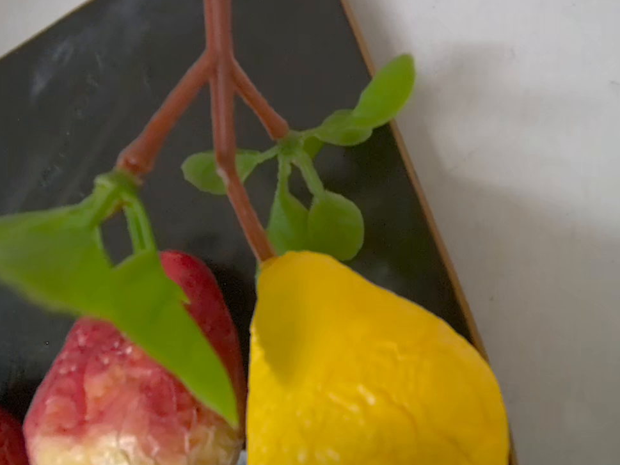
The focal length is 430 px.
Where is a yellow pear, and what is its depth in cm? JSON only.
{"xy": [375, 425], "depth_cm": 7.0}
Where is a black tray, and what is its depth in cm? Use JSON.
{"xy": [7, 146], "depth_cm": 17.0}
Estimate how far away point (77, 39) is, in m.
0.163
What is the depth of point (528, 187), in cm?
13.6
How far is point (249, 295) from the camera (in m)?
0.146
